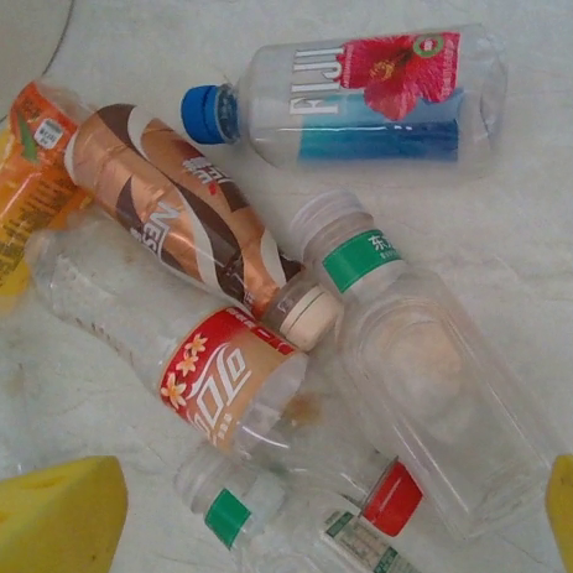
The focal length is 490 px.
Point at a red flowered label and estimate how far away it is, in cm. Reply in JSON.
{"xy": [217, 370], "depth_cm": 21.9}
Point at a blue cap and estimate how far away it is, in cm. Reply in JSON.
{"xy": [198, 105], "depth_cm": 25.4}
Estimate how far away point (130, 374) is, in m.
0.304
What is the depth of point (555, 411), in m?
0.231
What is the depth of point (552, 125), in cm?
24.1
